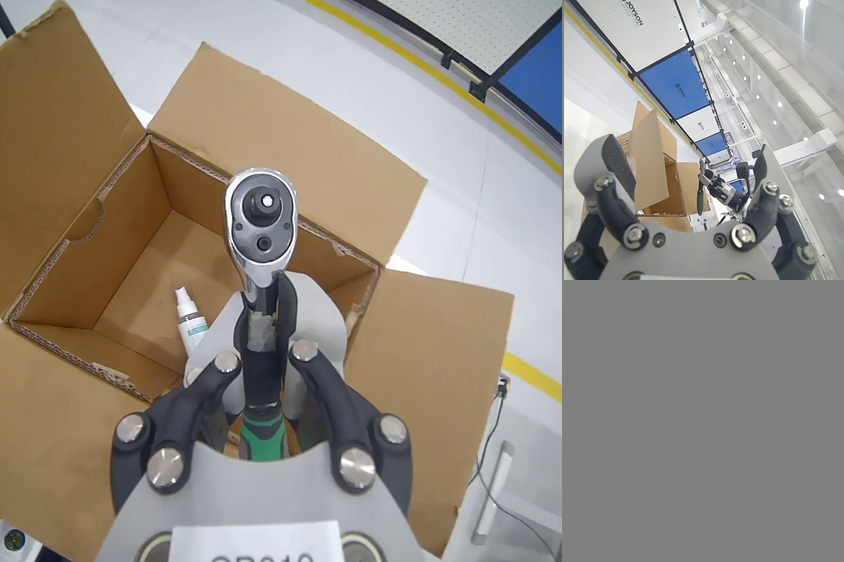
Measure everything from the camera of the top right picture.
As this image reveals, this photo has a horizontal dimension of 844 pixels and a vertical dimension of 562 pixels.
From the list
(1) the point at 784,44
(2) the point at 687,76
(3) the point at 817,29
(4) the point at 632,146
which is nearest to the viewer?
(4) the point at 632,146

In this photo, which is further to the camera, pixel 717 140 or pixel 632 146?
pixel 717 140

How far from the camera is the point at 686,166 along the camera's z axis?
693mm

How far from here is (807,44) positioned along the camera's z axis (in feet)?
14.836

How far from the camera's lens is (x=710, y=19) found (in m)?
6.897

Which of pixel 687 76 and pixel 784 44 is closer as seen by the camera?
pixel 687 76

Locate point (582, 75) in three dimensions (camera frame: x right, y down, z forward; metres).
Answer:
(-1.236, -0.663, 1.310)

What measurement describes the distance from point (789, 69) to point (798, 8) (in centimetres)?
192.5

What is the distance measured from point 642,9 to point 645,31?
26.1cm

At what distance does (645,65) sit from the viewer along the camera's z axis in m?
2.245

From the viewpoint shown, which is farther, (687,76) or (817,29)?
(817,29)

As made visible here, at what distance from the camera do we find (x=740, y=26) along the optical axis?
6248 mm

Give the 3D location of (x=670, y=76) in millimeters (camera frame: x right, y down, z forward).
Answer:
(-608, -1148, 2552)

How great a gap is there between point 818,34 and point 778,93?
2438mm

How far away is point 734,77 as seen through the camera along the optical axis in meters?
7.730

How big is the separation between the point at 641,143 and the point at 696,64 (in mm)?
2538

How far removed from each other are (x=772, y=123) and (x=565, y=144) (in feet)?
25.068

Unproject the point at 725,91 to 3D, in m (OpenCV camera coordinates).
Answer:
(1.073, -2.441, 7.401)

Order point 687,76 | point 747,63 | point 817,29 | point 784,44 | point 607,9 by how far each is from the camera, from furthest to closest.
point 747,63 > point 784,44 > point 817,29 > point 687,76 > point 607,9

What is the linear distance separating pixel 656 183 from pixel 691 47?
2486 millimetres

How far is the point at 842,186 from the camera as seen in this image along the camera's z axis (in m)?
5.197

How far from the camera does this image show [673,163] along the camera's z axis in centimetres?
66.5

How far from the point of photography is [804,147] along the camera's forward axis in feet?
17.193
